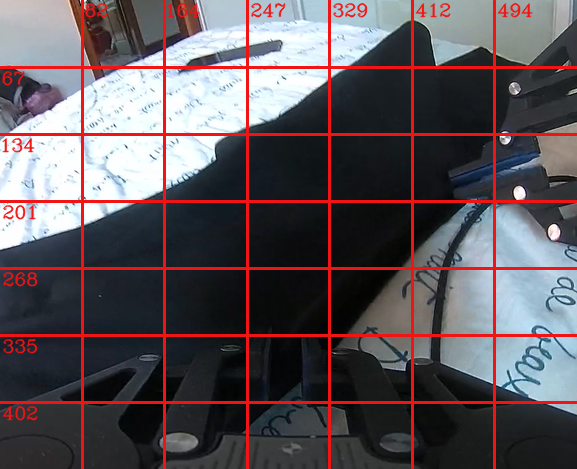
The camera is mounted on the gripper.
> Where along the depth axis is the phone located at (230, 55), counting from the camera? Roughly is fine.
It's about 52 centimeters away.
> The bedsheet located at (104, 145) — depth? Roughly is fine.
Roughly 36 centimeters from the viewpoint.
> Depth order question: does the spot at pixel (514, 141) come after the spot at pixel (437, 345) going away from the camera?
Yes
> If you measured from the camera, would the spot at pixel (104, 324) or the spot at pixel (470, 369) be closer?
The spot at pixel (470, 369) is in front.
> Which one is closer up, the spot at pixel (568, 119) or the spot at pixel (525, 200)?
It looks like the spot at pixel (568, 119) is nearer.
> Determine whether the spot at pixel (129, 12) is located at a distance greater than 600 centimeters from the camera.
No
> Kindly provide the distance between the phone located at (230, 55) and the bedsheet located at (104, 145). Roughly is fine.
Best guess: 26 centimeters.
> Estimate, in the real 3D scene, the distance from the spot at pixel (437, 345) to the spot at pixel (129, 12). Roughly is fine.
I'd say 454 centimeters.
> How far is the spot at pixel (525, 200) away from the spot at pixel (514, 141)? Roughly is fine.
The distance is about 3 centimeters.
